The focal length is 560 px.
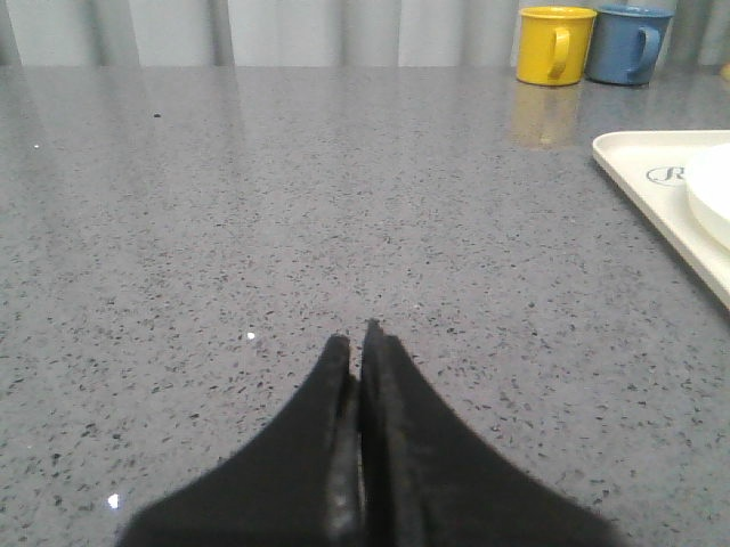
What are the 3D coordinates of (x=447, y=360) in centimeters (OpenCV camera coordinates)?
(3.1, 4.3, 21.3)

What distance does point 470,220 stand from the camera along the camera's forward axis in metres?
0.32

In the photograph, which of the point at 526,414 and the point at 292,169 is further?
the point at 292,169

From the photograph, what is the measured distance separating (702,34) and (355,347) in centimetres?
66.5

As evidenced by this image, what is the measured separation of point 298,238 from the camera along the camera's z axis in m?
0.30

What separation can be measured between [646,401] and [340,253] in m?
0.15

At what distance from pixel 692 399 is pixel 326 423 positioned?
0.17m

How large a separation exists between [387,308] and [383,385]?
149 mm

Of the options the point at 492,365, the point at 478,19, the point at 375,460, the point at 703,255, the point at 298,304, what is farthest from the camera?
the point at 478,19

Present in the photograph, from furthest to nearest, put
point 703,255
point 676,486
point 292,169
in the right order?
point 292,169 > point 703,255 > point 676,486

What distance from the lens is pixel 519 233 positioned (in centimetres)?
30.3

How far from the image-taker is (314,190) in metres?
0.36

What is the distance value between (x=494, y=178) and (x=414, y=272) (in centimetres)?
13.5

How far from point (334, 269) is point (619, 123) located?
32.6 cm

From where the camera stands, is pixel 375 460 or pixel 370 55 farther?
pixel 370 55

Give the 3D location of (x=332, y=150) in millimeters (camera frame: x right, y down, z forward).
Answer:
(-25, -73, 422)

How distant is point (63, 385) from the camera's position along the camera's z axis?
7.97 inches

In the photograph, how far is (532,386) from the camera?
0.20 meters

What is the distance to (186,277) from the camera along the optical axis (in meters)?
0.27

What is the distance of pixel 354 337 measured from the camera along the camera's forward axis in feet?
0.74

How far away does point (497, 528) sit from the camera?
0.06 m

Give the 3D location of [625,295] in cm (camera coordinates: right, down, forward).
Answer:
(11.5, 2.1, 25.0)

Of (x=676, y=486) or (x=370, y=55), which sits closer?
(x=676, y=486)
